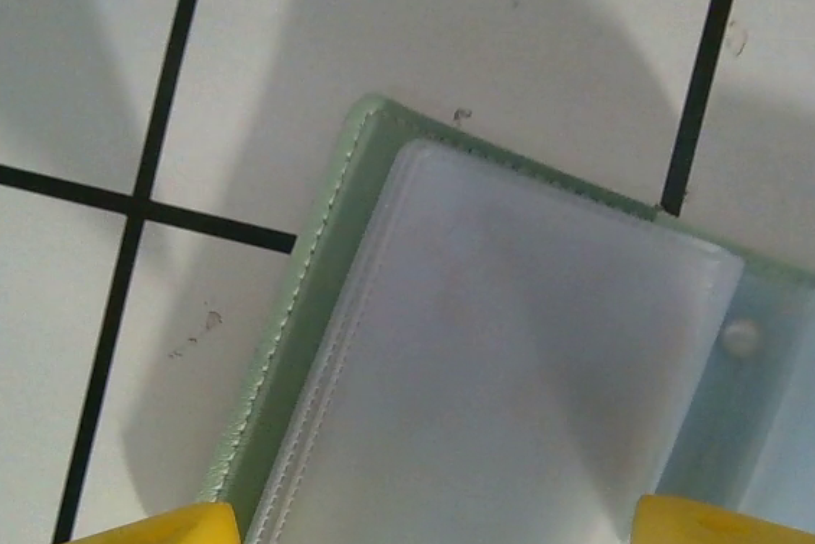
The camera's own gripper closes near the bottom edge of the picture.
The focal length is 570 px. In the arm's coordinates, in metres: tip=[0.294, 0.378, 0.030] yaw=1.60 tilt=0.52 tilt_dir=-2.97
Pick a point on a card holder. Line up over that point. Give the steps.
Card holder: pixel (507, 403)
Spot straight below the gripper: (434, 520)
Error right in the image ≈ 0.013 m
Error up in the image ≈ 0.020 m
Image right, in the arm's axes = (cos(yaw), sin(yaw)) = (cos(1.60), sin(1.60)) = (-0.029, 1.000)
Image up, in the arm's axes = (-sin(yaw), cos(yaw)) = (-1.000, -0.029)
Move = error right × image right + error up × image up = 0.013 × (-0.029, 1.000) + 0.020 × (-1.000, -0.029) = (-0.020, 0.012) m
Goal = tip + move = (0.294, 0.378) + (-0.020, 0.012) = (0.274, 0.390) m
Length of the move = √((-0.020)² + 0.012²) = 0.023 m
Lined up before the move (within 0.02 m)? 0.023 ≥ 0.02, so no
